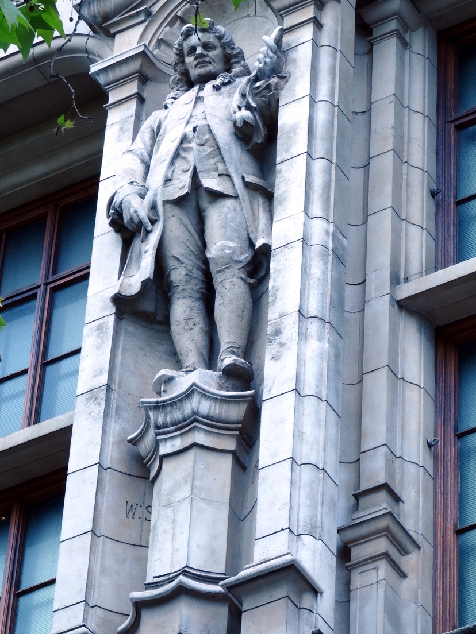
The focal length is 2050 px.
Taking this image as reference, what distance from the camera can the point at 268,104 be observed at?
1598 centimetres

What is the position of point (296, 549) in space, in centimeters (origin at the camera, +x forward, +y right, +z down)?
(1323, 38, 151)

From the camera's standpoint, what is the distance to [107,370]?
15335mm

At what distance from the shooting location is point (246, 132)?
15.9 m

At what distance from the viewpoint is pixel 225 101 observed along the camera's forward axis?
16.2m

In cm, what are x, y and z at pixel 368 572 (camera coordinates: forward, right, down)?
(1358, 86, 169)

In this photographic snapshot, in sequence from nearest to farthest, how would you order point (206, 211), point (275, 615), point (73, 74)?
point (275, 615) < point (206, 211) < point (73, 74)

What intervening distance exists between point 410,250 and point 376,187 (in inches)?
23.9

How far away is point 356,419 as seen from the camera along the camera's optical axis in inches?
573

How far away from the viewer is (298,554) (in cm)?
1322

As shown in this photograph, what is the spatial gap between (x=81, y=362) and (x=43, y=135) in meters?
4.56

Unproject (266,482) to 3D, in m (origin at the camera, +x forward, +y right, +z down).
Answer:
(13.58, 0.19, 1.10)

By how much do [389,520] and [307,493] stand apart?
620 millimetres

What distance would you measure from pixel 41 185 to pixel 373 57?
3.96 metres

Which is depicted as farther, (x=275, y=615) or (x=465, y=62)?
(x=465, y=62)

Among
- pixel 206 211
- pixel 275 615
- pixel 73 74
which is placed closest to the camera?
pixel 275 615

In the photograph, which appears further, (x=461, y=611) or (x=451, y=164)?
(x=451, y=164)

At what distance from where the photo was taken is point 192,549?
13.6 meters

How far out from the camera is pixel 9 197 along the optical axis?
775 inches

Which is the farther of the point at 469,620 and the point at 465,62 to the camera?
the point at 465,62

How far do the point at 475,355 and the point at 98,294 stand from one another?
9.75 feet

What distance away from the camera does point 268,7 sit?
16972 mm

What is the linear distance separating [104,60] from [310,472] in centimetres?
557
